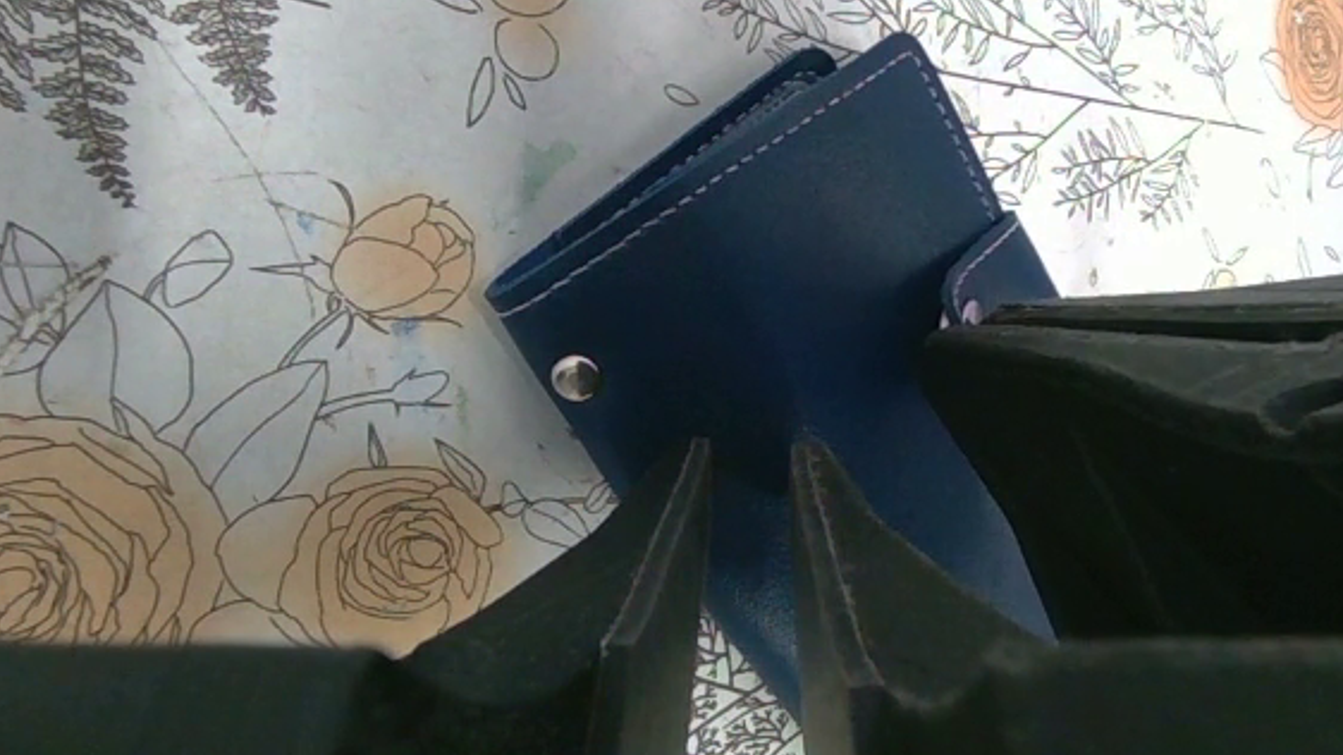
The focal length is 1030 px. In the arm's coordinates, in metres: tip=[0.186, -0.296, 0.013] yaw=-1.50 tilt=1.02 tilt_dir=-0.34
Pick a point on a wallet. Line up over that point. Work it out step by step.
Wallet: at (720, 311)
Where the gripper would land: (749, 462)
Gap right in the picture ≈ -0.004 m
Gap up in the picture ≈ 0.021 m
Picture right, in the arm's axes = (cos(yaw), sin(yaw)) = (cos(-1.50), sin(-1.50)) = (0.071, -0.997)
Picture up, in the arm's axes = (-sin(yaw), cos(yaw)) = (0.997, 0.071)
Move = gap right × picture right + gap up × picture up = -0.004 × (0.071, -0.997) + 0.021 × (0.997, 0.071) = (0.021, 0.005) m
Goal = tip + move = (0.186, -0.296) + (0.021, 0.005) = (0.207, -0.291) m
Distance to move = √(0.021² + 0.005²) = 0.022 m
Already lined up (within 0.02 m)? 0.022 ≥ 0.02, so no
